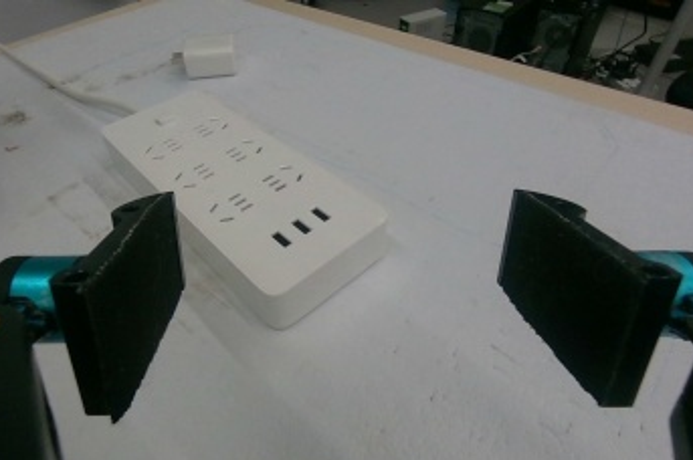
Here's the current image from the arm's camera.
the charger @ x=207, y=55 width, estimated	1.5 inches
farther from viewpoint the white power strip vs the charger @ x=207, y=55	the charger
the white power strip @ x=279, y=224–the charger @ x=207, y=55 distance	10.3 inches
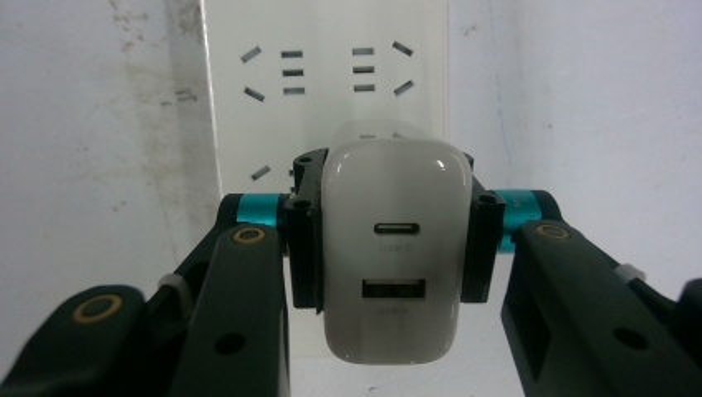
the white UGREEN charger width, estimated	1.3 inches
farther from viewpoint the white power strip @ x=323, y=63 vs the white UGREEN charger	the white power strip
the white UGREEN charger @ x=396, y=179–the white power strip @ x=323, y=63 distance	2.6 inches
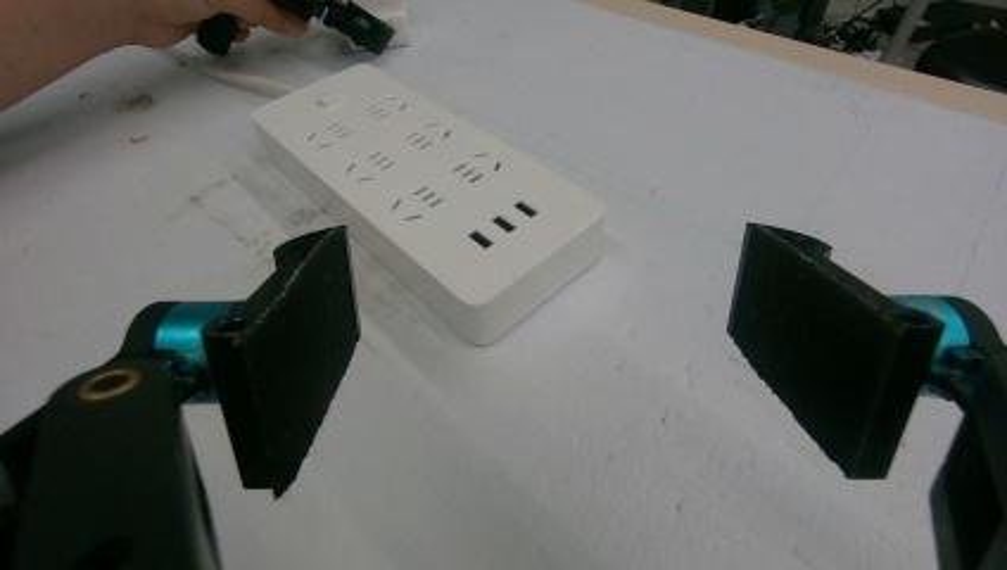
the white power strip @ x=480, y=229 width, estimated	3.5 inches
